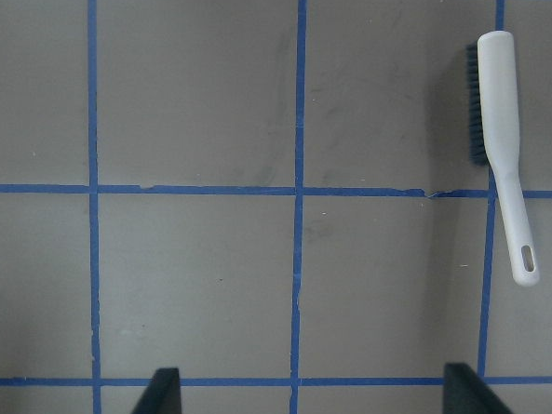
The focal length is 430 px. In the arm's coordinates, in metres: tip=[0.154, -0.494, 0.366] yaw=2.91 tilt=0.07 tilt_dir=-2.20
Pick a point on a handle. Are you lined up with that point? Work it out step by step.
Handle: pixel (522, 253)
Where the gripper would land: (280, 258)
Error right in the image ≈ 0.258 m
Error up in the image ≈ 0.009 m
Image right, in the arm's axes = (cos(yaw), sin(yaw)) = (cos(2.91), sin(2.91)) = (-0.973, 0.230)
Image up, in the arm's axes = (-sin(yaw), cos(yaw)) = (-0.230, -0.973)
Move = error right · image right + error up · image up = 0.258 · (-0.973, 0.230) + 0.009 · (-0.230, -0.973) = (-0.253, 0.051) m
Goal = tip + move = (0.154, -0.494) + (-0.253, 0.051) = (-0.099, -0.443) m
Distance to move = √((-0.253)² + 0.051²) = 0.258 m
Lined up (within 0.02 m)? 0.258 ≥ 0.02, so no
